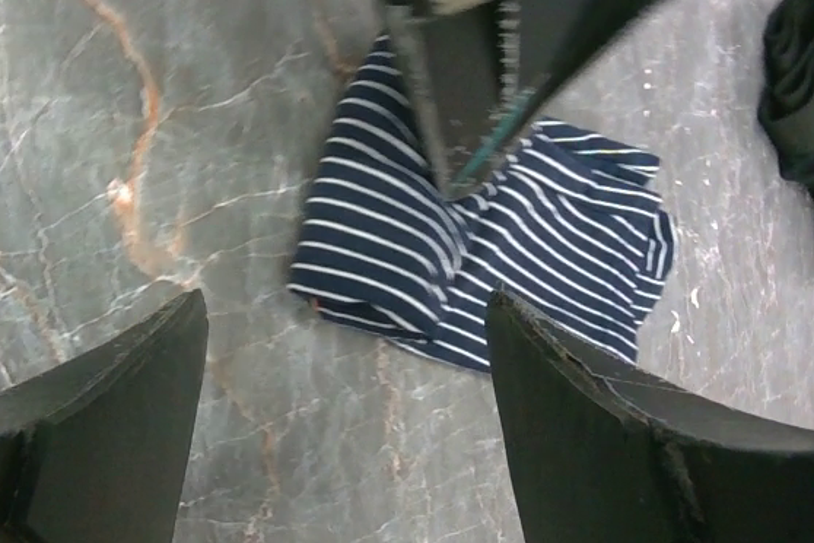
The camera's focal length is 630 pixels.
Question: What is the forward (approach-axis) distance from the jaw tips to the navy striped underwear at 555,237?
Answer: 6.6 cm

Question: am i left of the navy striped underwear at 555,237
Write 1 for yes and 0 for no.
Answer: 1

